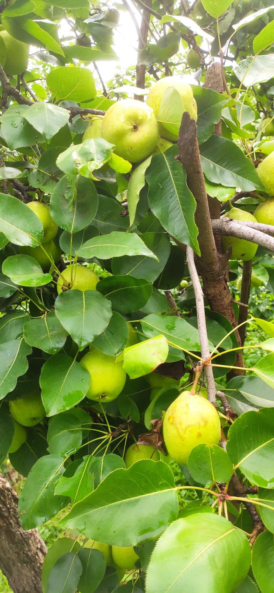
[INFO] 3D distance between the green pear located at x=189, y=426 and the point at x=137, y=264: 22 centimetres
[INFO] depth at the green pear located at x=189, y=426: 45 centimetres
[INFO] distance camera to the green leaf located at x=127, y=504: 43 centimetres
